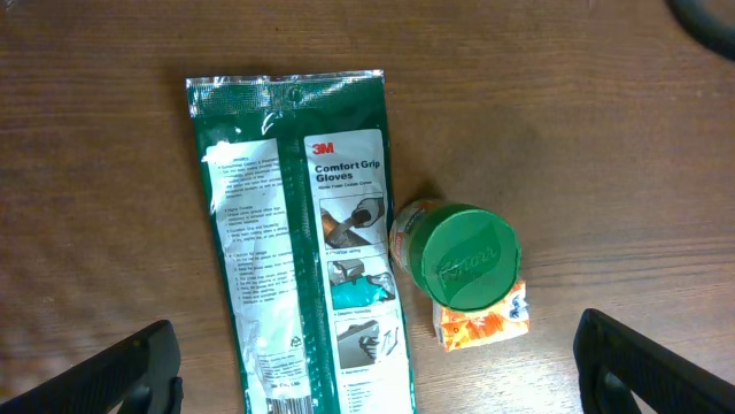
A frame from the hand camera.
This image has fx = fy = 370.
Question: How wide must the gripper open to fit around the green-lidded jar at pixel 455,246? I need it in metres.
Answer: Approximately 0.062 metres.

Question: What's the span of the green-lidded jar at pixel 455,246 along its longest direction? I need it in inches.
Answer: My estimate is 3.5 inches.

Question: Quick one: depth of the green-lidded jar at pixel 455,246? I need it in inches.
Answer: 8.9 inches or so.

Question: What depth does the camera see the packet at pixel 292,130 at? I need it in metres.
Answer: About 0.272 metres.

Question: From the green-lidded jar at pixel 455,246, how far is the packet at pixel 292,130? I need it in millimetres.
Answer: My estimate is 142 millimetres.

